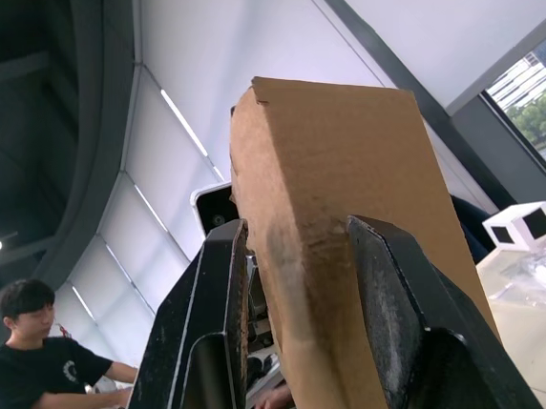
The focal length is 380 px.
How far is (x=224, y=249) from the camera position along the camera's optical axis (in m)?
0.076

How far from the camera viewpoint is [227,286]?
0.068m

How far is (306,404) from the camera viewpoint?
0.099 m

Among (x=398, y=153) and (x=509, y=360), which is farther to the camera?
(x=398, y=153)

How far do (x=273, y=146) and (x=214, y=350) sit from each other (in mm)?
61

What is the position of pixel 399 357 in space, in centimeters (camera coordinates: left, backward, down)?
(-2.3, -6.7, 2.8)

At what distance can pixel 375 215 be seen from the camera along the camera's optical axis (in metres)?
0.105

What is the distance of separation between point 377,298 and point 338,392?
0.027 m

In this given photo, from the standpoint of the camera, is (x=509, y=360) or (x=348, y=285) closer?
(x=509, y=360)

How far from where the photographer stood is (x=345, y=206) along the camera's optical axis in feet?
0.338

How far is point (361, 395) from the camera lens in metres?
0.086

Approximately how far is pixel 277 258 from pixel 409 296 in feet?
0.170

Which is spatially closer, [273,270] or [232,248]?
[232,248]

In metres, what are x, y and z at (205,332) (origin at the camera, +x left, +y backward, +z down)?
(0.011, -0.060, 0.021)

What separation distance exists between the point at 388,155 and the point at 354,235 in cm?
4.0

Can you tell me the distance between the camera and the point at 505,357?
59 millimetres

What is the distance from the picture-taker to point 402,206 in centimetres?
11.1
